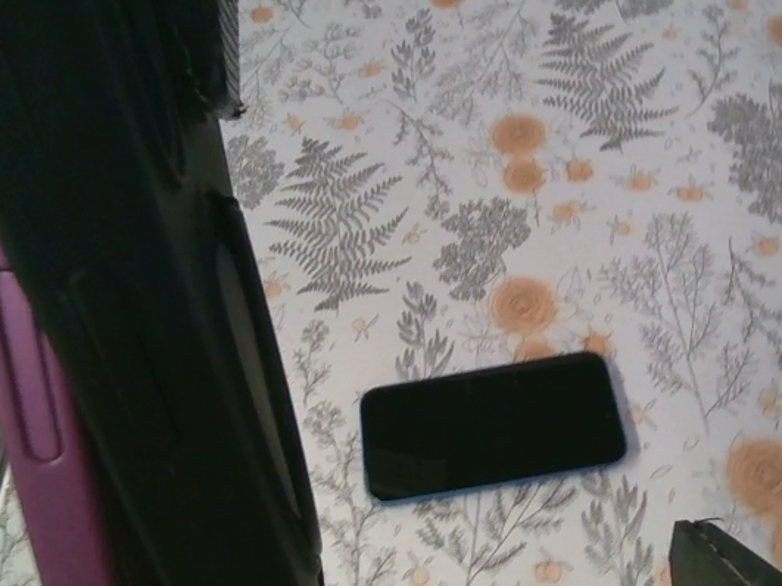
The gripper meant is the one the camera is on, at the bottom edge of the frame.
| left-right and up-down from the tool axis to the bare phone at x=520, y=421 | right by 0.6 inches, down by 4.8 inches |
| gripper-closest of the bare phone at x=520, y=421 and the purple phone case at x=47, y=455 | the purple phone case |
